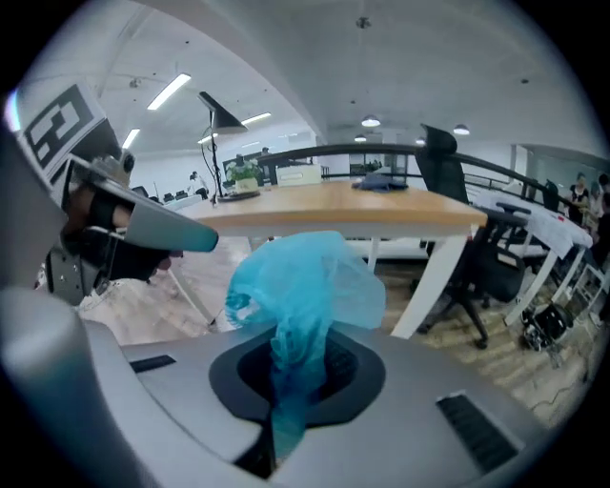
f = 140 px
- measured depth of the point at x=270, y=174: 118.2 cm
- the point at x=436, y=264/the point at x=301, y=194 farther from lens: The point at x=301, y=194
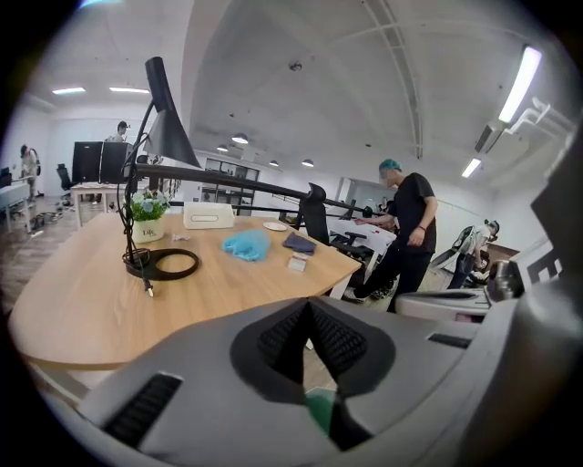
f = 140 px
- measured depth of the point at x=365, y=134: 371.4 cm
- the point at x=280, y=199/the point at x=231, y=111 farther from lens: The point at x=280, y=199
